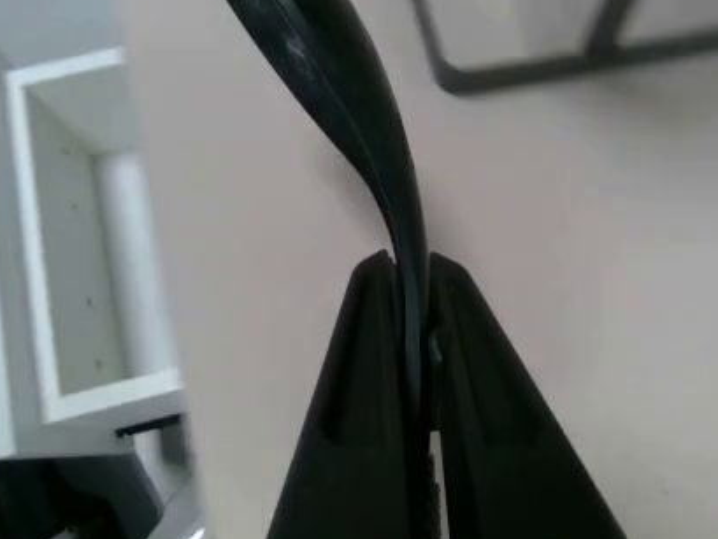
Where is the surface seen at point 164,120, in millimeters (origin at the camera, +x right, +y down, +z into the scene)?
(-66, -50, 195)

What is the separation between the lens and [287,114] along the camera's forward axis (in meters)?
0.195

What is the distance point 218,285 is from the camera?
7.01 inches

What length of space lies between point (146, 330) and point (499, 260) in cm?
48.2

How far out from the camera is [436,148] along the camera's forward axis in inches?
7.55

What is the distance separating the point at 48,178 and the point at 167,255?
418 mm

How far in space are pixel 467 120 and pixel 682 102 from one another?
2.99 inches

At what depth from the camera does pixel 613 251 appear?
181mm

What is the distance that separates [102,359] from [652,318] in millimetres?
492

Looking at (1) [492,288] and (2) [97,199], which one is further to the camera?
(2) [97,199]

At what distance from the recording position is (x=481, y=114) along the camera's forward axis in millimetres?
196

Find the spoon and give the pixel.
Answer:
[339,93]

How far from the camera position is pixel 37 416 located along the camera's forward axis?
17.15 inches

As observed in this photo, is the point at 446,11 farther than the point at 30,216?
No

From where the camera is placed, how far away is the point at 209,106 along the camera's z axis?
196 millimetres

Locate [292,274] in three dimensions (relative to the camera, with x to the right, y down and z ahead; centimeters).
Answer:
(-2.1, 0.2, 17.9)

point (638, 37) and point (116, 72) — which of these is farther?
point (116, 72)

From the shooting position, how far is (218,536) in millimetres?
157
